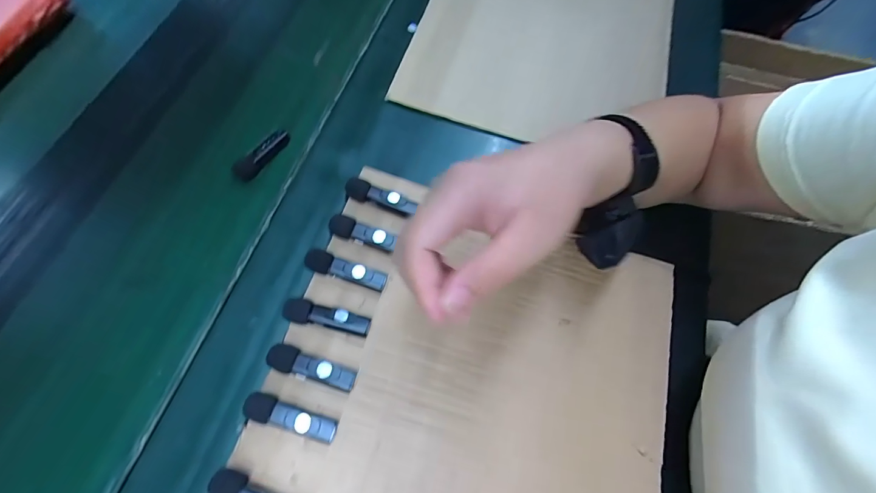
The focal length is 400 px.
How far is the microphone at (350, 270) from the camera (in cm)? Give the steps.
Opposite edges: (305, 256), (386, 282)
Actual size parallel to the image plane ~ 6.8 cm
Apparent size = sqrt((386 - 305)**2 + (282 - 256)**2) = 85 px
Depth = focal length * actual size / apparent size = 400 * 6.8 / 85 = 32.0 cm
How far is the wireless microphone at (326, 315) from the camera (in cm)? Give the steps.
Opposite edges: (283, 307), (369, 328)
Actual size parallel to the image plane ~ 6.8 cm
Apparent size = sqrt((369 - 283)**2 + (328 - 307)**2) = 89 px
Depth = focal length * actual size / apparent size = 400 * 6.8 / 89 = 30.6 cm
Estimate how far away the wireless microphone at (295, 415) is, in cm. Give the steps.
Opposite edges: (244, 402), (336, 431)
Actual size parallel to the image plane ~ 6.7 cm
Apparent size = sqrt((336 - 244)**2 + (431 - 402)**2) = 96 px
Depth = focal length * actual size / apparent size = 400 * 6.7 / 96 = 27.9 cm
